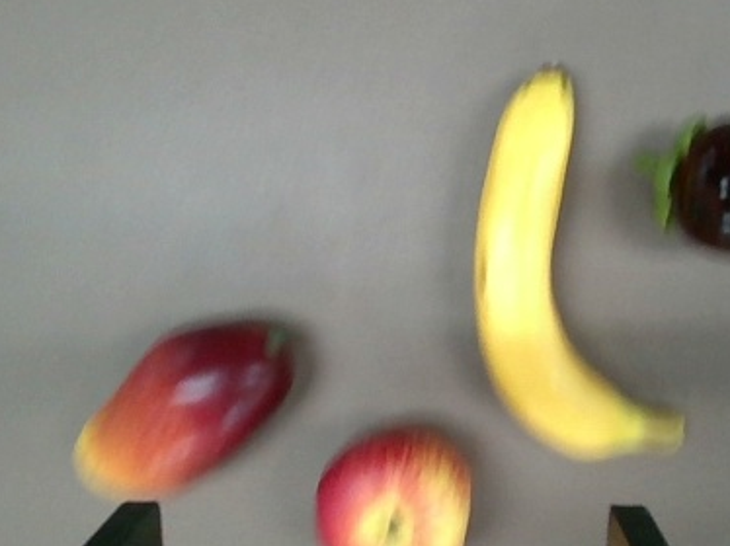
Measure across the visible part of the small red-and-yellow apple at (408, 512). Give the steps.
Physical size ≈ 7.1 cm
Edges: (317, 512), (471, 512)
Size in the image = 471 - 317 = 154 px
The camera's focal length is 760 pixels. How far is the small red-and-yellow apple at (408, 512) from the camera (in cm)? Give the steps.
Depth = focal length · physical size / size in the image = 760 · 7.1 / 154 = 35.0 cm
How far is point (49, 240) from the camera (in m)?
0.410
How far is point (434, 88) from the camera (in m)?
0.382
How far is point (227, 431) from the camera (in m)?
0.356
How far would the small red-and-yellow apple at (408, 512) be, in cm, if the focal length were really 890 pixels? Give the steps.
Depth = focal length · physical size / size in the image = 890 · 7.1 / 154 = 41.0 cm
